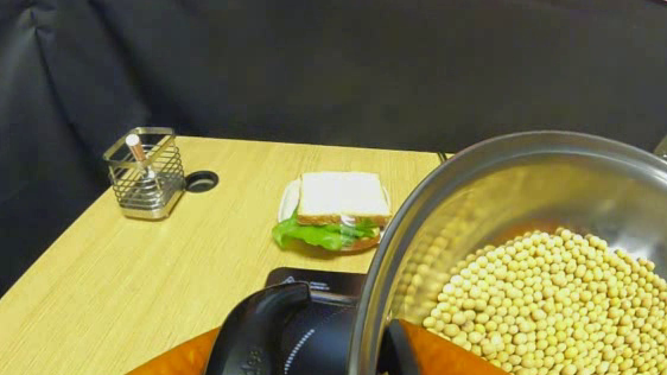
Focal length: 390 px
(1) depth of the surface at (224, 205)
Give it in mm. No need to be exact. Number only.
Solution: 468
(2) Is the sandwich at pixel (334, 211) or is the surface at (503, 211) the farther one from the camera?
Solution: sandwich at pixel (334, 211)
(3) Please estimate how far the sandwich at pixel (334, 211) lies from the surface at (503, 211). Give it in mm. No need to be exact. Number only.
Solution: 219
